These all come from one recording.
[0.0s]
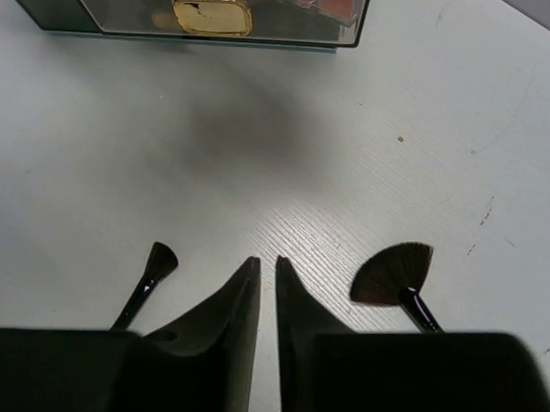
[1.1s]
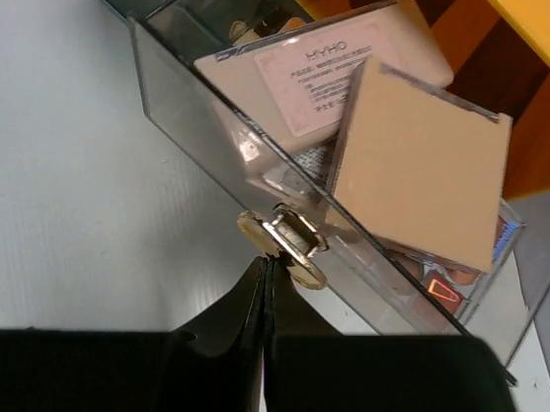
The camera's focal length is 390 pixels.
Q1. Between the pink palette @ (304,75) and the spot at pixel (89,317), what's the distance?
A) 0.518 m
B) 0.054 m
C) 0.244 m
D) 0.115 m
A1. C) 0.244 m

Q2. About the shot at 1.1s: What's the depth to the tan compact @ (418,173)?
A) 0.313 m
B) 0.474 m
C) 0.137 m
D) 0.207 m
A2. C) 0.137 m

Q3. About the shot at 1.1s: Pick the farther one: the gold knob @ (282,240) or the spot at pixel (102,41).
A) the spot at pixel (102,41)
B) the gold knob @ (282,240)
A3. A) the spot at pixel (102,41)

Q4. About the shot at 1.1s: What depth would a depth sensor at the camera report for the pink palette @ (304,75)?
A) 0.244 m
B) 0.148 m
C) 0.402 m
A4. B) 0.148 m

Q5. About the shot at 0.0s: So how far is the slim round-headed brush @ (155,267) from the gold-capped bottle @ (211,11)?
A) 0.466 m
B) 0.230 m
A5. B) 0.230 m

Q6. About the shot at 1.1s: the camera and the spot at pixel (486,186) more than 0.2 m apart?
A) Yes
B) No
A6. B) No

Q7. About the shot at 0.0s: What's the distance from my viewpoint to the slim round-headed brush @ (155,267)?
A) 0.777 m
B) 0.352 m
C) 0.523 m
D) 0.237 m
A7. B) 0.352 m

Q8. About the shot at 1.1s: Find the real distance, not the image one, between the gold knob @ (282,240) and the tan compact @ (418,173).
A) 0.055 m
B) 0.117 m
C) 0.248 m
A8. A) 0.055 m

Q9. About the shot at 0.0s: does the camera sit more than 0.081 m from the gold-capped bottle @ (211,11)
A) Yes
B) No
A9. A) Yes

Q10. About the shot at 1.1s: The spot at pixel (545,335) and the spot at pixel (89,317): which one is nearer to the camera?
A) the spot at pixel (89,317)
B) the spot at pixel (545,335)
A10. A) the spot at pixel (89,317)

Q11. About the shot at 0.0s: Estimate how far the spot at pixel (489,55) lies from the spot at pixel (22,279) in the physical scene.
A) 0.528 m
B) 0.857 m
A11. A) 0.528 m

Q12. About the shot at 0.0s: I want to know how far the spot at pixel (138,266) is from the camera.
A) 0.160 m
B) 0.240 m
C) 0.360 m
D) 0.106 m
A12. C) 0.360 m

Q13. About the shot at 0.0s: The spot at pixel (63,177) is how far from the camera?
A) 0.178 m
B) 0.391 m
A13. B) 0.391 m

